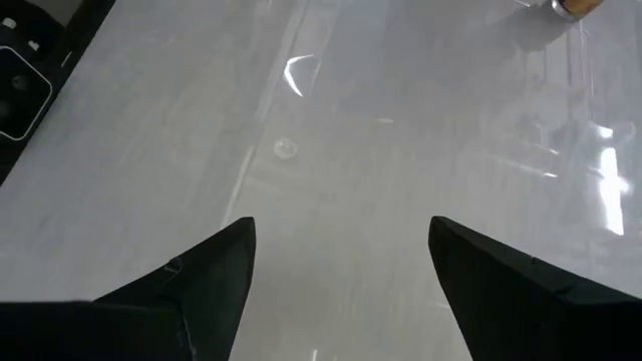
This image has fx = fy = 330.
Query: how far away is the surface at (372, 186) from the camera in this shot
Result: approximately 9.7 inches
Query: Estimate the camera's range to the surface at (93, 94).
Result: approximately 8.8 inches
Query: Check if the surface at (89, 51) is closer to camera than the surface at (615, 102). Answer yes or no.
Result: yes
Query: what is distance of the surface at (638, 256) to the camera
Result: approximately 11.0 inches
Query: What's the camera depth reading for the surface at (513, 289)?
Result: approximately 2.7 inches
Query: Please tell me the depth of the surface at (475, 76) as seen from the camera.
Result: approximately 11.9 inches
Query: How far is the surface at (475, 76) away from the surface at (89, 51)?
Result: approximately 12.6 inches
